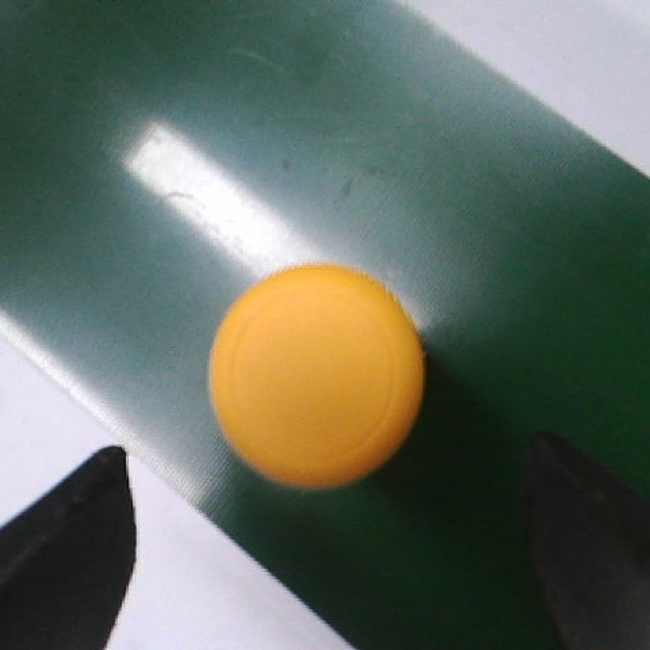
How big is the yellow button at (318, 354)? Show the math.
Physical size ≈ 3.9 cm
Endpoints: (318, 264), (318, 488)
Apparent size = 488 - 264 = 224 px
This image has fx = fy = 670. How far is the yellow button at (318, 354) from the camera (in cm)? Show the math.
Depth = focal length × physical size / apparent size = 670 × 3.9 / 224 = 11.7 cm
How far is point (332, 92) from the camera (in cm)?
19.3
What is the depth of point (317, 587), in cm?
18.4
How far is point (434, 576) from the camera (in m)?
0.181
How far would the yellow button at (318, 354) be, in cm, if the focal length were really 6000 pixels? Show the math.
Depth = focal length × physical size / apparent size = 6000 × 3.9 / 224 = 104.5 cm
